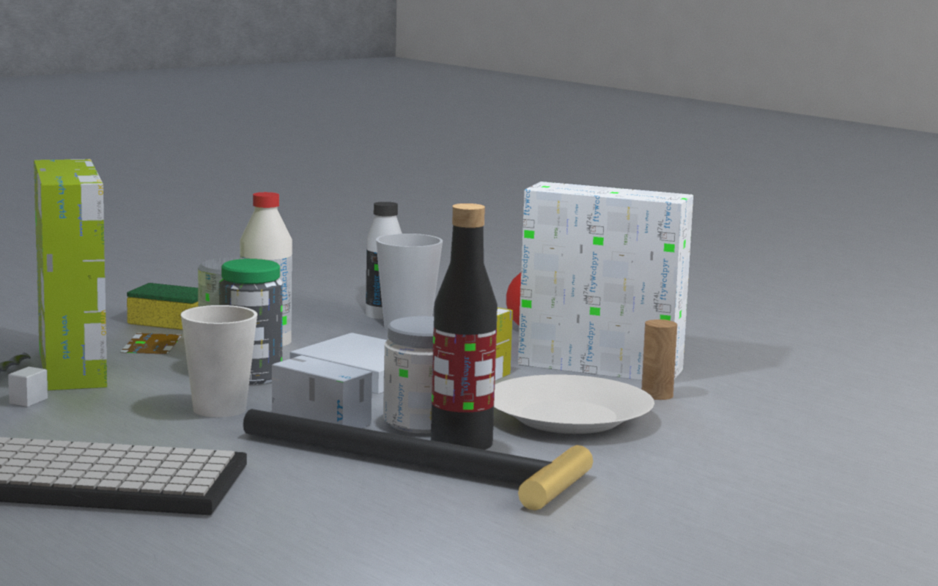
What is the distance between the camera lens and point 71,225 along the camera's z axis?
173.3 cm

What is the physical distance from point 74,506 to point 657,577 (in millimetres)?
496

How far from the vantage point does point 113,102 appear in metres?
4.088

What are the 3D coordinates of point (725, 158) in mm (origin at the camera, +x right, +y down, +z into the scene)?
(526, -276, 3494)

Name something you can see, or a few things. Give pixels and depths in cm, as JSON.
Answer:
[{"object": "cup", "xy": [219, 357], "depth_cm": 167.2}, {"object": "box", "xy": [322, 391], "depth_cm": 165.3}]

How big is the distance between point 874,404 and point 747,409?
144mm

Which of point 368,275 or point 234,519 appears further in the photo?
point 368,275

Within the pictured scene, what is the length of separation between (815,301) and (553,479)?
0.890 meters

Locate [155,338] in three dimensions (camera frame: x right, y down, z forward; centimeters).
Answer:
(-36.4, 5.2, 197.9)

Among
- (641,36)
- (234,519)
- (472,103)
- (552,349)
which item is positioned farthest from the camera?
(641,36)

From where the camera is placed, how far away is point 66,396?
1747 mm

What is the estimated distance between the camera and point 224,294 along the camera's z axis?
179.0 cm

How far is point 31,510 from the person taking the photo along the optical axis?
1.427 meters

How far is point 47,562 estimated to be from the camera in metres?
1.321

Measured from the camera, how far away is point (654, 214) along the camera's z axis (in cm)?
182.4

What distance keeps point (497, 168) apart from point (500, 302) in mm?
1099

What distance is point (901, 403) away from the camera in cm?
181.1

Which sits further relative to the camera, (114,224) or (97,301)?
(114,224)
